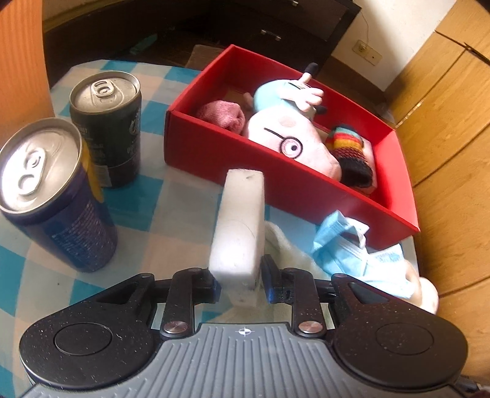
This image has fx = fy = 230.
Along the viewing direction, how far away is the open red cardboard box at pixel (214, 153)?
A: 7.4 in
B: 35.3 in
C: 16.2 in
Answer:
A
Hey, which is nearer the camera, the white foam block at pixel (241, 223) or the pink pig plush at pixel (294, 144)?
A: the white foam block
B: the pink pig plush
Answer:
A
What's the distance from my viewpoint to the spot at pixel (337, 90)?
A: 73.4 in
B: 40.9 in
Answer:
B
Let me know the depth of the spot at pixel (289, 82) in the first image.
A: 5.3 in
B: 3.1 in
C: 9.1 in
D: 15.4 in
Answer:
C
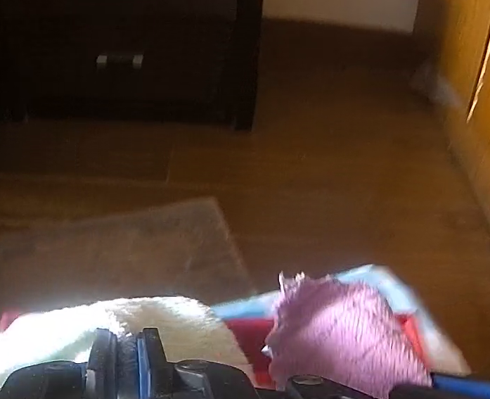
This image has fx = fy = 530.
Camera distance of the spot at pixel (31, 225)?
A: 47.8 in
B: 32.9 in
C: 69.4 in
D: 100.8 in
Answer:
B
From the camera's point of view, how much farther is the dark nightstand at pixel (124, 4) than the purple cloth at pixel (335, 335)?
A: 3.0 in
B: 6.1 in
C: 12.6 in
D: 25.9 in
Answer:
D
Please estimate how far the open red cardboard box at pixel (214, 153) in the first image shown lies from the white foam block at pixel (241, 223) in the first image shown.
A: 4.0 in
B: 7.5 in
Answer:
A
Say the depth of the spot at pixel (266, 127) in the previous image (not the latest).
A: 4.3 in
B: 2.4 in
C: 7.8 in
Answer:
C
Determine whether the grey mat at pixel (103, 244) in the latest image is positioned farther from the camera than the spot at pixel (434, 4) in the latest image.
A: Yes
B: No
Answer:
B
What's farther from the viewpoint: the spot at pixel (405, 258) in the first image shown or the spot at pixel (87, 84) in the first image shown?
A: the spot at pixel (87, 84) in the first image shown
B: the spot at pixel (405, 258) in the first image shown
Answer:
B
